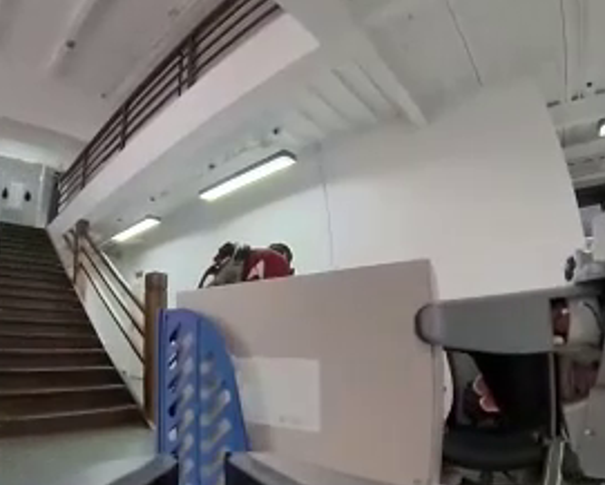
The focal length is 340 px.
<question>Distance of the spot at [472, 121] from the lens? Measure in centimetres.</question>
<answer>271 cm.</answer>
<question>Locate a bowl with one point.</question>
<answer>Not in frame.</answer>
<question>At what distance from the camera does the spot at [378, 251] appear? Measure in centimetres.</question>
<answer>300 cm.</answer>
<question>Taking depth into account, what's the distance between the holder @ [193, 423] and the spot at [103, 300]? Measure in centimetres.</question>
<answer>355 cm.</answer>
